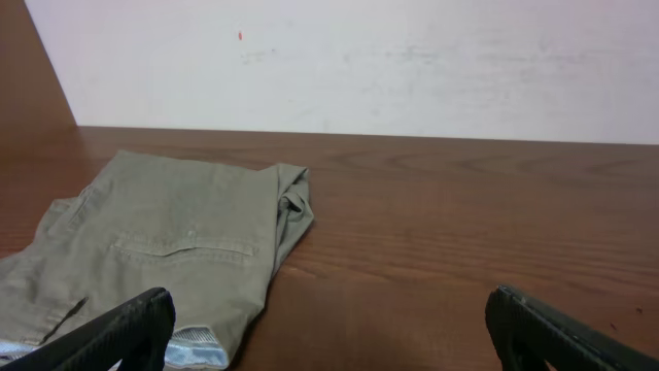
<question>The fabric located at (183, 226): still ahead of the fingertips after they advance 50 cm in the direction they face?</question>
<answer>No.</answer>
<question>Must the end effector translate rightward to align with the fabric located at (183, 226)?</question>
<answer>No.</answer>
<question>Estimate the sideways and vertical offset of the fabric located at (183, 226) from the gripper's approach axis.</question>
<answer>Left: 15.0 cm, then down: 11.2 cm.</answer>
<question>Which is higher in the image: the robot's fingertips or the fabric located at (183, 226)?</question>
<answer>The fabric located at (183, 226).</answer>
